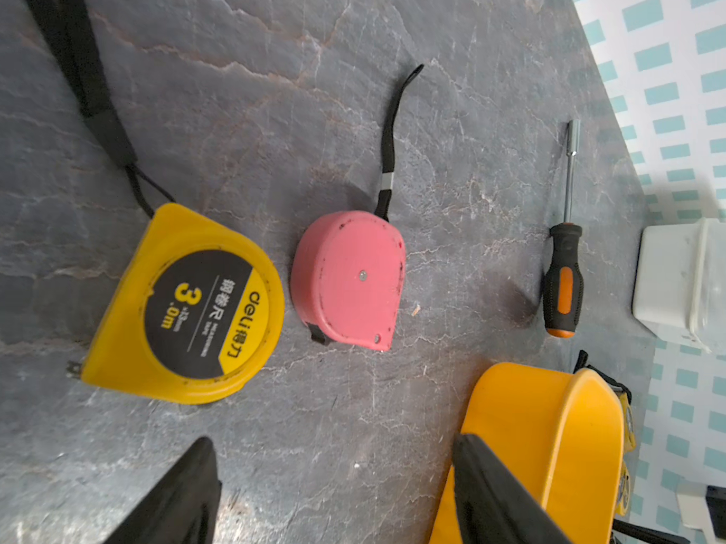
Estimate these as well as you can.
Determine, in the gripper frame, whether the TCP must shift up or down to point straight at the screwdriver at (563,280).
Move the gripper down.
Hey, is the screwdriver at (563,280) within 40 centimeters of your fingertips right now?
Yes
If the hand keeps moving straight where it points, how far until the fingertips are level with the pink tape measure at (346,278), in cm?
7.5 centimeters ahead.
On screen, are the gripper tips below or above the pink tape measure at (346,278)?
In the photo, the gripper tips are below the pink tape measure at (346,278).
